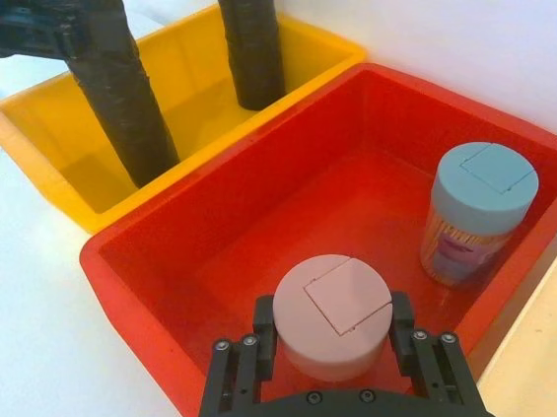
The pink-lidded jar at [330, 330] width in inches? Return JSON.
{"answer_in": 1.9}

